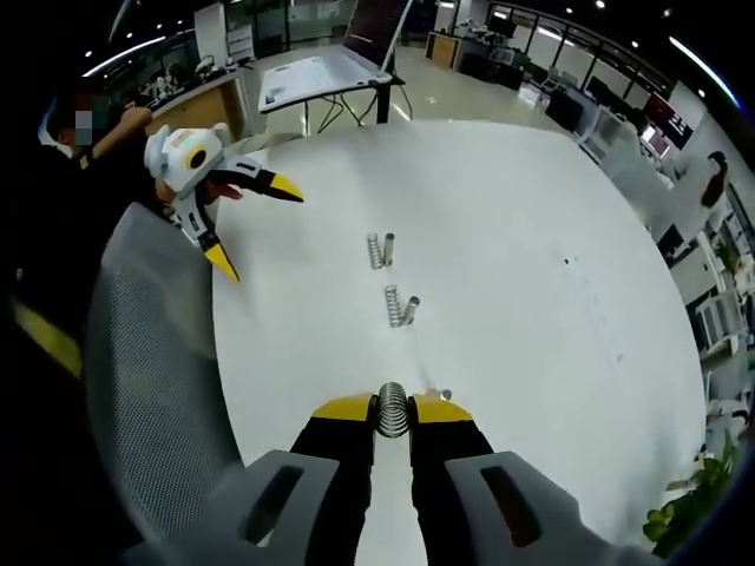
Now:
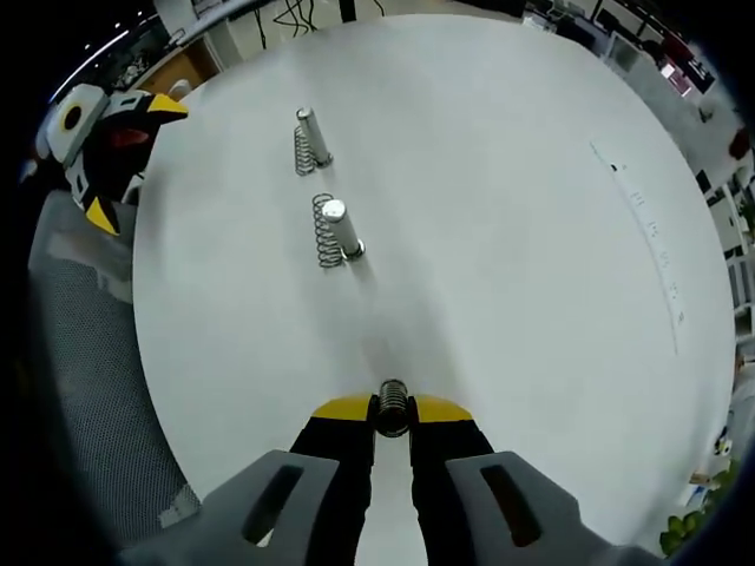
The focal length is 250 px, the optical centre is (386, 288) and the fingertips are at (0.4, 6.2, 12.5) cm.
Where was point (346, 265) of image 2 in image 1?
[401, 327]
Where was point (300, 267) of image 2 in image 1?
[360, 319]
